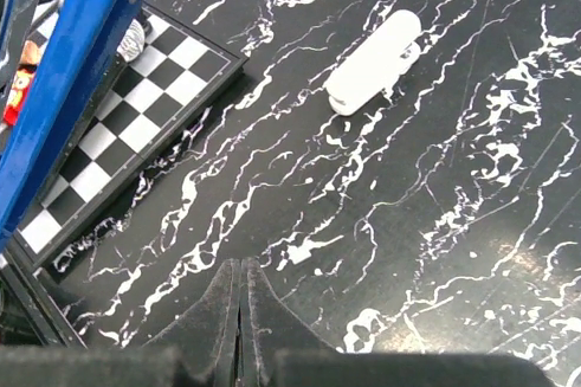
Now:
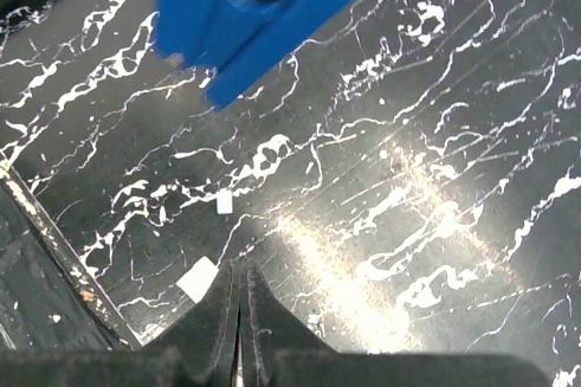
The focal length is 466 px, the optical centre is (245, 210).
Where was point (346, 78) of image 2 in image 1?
[427, 236]
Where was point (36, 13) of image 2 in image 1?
[119, 222]
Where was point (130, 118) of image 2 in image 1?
hidden
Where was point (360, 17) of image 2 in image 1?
[428, 170]
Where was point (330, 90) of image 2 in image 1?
[413, 252]
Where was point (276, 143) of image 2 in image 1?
[366, 319]
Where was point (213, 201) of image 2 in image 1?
out of view
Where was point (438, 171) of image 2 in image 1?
[562, 325]
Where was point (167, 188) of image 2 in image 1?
hidden
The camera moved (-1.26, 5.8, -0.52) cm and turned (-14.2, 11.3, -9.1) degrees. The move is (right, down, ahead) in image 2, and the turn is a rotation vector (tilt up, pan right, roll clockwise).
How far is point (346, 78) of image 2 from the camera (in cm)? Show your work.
Same point in image 1: (427, 236)
Lens distortion: small
Corrected for the turn = (427, 236) rotated by (14.2, -11.3, 9.1) degrees = (332, 142)
Parallax in y = 142 - 78 = 64 px
Pixels from centre = 142 - 210 = -68 px
Depth = (focal length × move down - pixels from centre × move ahead) / parallax = (466 × 5.8 - (-68) × (-0.52)) / 64 = (2702.8 - 35.36) / 64 = 2667.44 / 64 = 41.7 cm
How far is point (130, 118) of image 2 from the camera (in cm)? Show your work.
Same point in image 1: hidden, so can't triangulate
Estimated depth ≈ 41.3 cm
